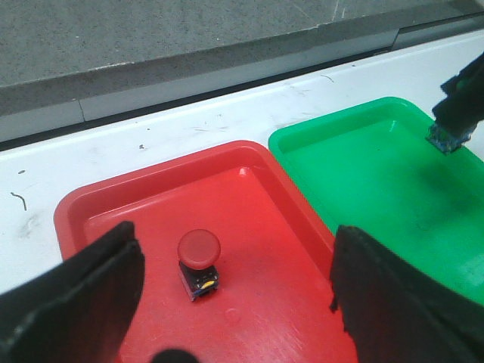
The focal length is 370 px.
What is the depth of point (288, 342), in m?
0.351
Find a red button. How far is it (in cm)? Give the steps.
Position in the image: (199, 247)
Opposite edges: (178, 249), (220, 249)
Apparent size = 220 - 178 = 42 px
Physical size ≈ 3.7 cm
Distance from the camera = focal length · physical size / apparent size = 370 · 3.7 / 42 = 32.6 cm
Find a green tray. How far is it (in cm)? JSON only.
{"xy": [361, 162], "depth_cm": 52.2}
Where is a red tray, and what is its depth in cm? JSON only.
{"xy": [268, 314], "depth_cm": 36.7}
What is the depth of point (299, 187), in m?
0.445
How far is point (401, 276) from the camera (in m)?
0.080
